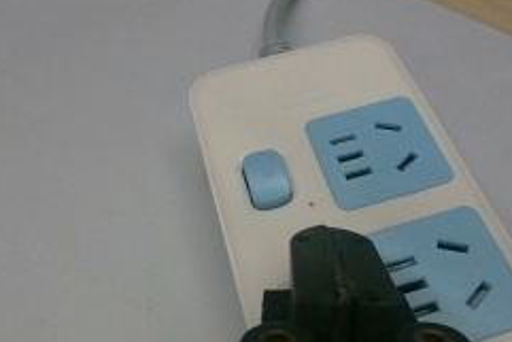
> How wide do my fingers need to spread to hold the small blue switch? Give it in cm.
1.2 cm.
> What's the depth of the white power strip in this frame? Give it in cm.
14.1 cm.
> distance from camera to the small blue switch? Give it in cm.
12.7 cm.
